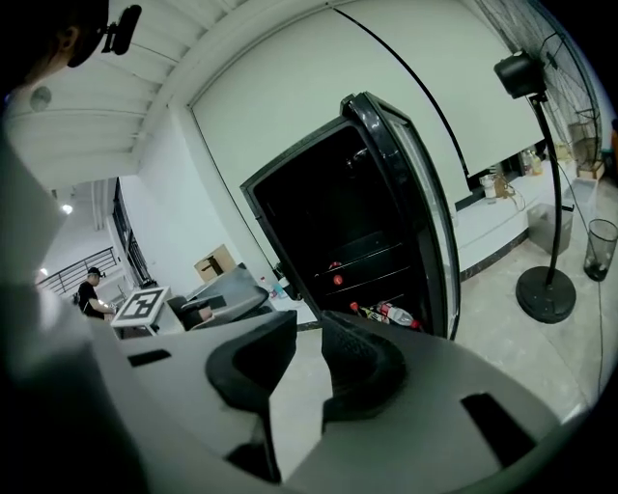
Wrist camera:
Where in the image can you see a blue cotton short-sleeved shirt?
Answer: Not in this picture
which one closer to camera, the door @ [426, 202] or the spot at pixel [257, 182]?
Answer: The door @ [426, 202]
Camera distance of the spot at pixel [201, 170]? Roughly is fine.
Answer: 101 cm
